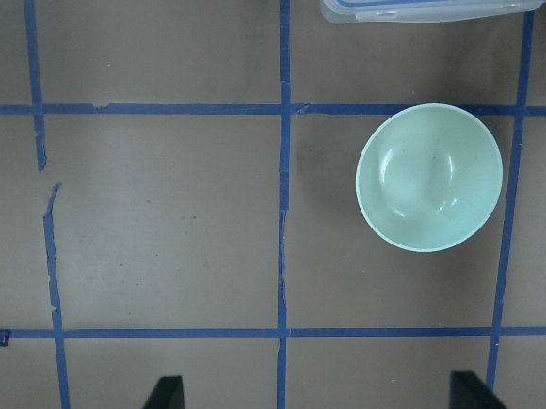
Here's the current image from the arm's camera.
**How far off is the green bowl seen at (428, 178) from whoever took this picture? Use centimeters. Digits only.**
45.4

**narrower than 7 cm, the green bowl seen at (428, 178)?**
no

